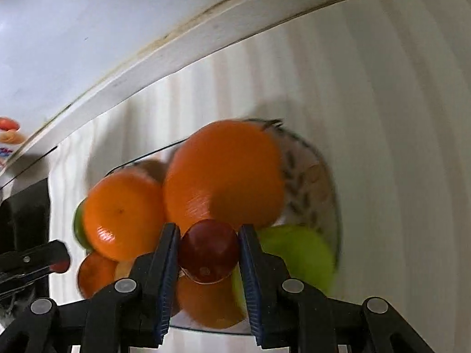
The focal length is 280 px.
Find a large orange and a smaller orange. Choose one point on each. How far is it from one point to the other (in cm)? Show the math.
Large orange: at (223, 173), depth ≈ 14.4 cm
Smaller orange: at (96, 271), depth ≈ 23.0 cm
Offset across the image ≈ 14.5 cm
Depth offset = 23.0 - 14.4 = 8.6 cm
Distance = √(offset across the image² + depth offset²) = √(14.5² + 8.6²) = 16.9 cm
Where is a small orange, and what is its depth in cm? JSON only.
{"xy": [211, 306], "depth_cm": 15.4}
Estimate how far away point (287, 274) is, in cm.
8.7
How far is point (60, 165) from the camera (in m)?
0.447
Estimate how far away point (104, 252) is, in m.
0.171
